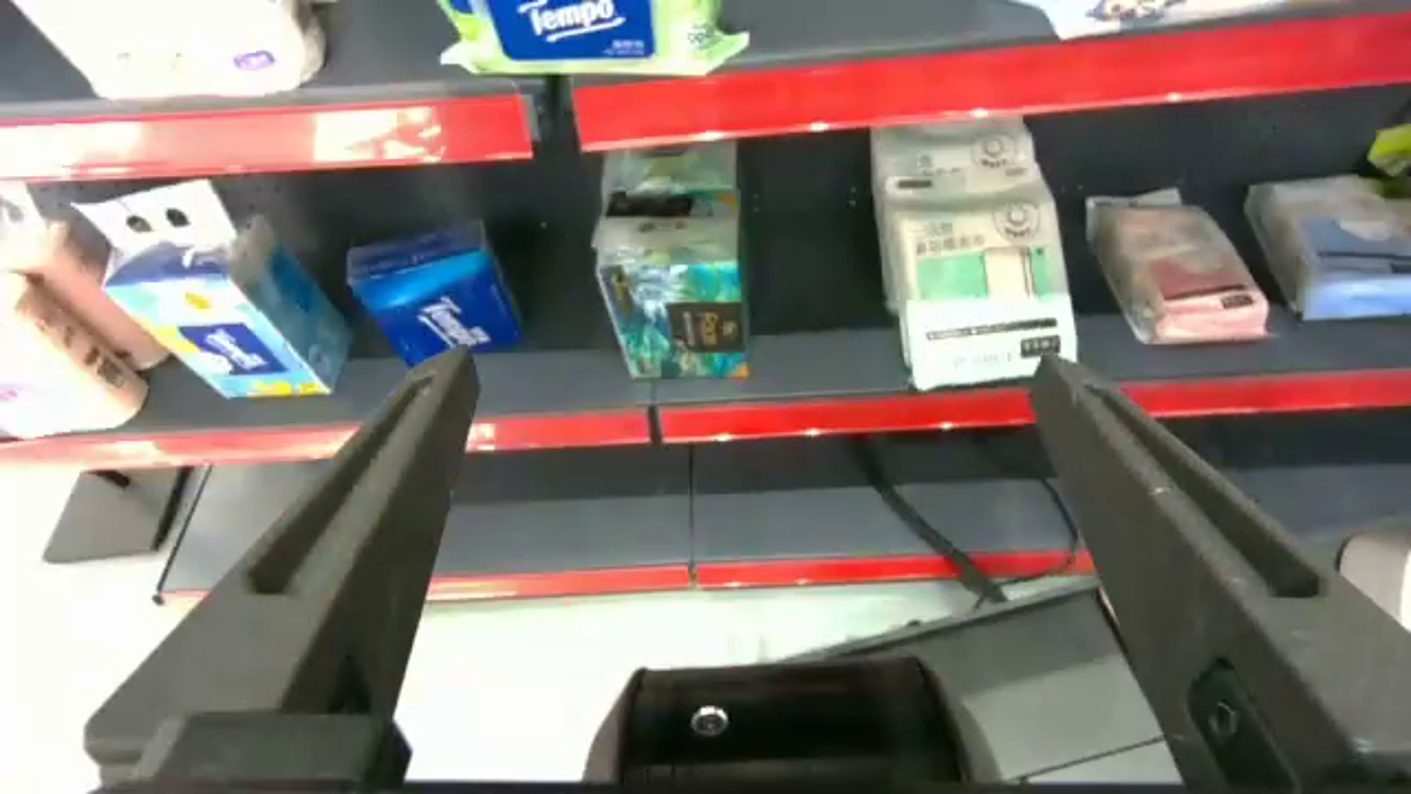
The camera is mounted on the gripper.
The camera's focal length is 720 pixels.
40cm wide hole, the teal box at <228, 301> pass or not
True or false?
True
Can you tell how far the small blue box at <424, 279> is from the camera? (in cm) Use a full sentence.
The estimated depth of the small blue box at <424, 279> from the camera is 77.1cm.
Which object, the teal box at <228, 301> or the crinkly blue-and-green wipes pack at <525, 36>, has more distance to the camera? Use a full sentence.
In this photo, of the teal box at <228, 301> and the crinkly blue-and-green wipes pack at <525, 36>, the more distant one is the teal box.
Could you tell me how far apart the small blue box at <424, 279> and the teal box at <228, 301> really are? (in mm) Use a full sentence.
In the real scene, the small blue box at <424, 279> and the teal box at <228, 301> are separated by 202mm, point to point.
